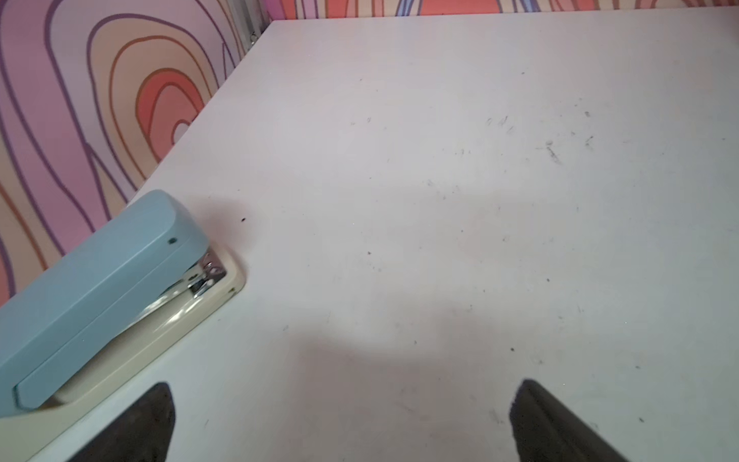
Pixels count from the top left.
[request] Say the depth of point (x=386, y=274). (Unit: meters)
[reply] 0.203 meters.
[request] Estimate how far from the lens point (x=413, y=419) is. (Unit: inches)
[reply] 6.3 inches.
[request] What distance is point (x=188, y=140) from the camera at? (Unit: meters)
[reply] 0.295 meters.
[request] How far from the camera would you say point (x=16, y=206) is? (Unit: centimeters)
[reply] 23.6 centimeters.
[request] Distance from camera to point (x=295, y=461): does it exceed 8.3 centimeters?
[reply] Yes.
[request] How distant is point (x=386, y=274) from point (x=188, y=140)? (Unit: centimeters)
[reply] 22.2 centimeters.
